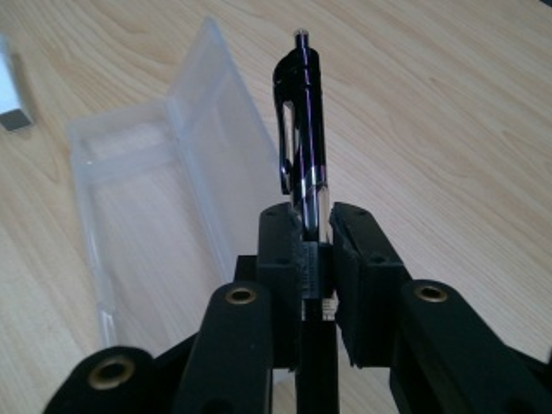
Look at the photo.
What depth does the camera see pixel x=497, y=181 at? I'd say 27.7 cm.
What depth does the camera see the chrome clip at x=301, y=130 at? I'd say 10.2 cm.
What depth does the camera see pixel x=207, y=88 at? I'd say 25.3 cm.
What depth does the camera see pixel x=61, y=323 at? I'd say 21.9 cm.
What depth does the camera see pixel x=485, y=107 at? I'd say 31.2 cm.
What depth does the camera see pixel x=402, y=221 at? I'd say 25.9 cm.
